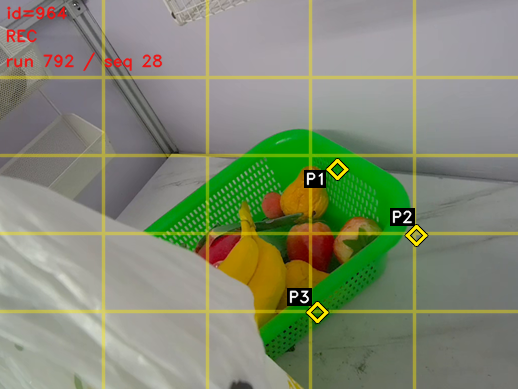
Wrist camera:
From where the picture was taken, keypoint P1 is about 447 millimeters away.
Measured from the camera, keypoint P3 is 363 millimeters away.
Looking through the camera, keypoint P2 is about 432 millimeters away.
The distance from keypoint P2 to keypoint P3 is 161 millimeters.
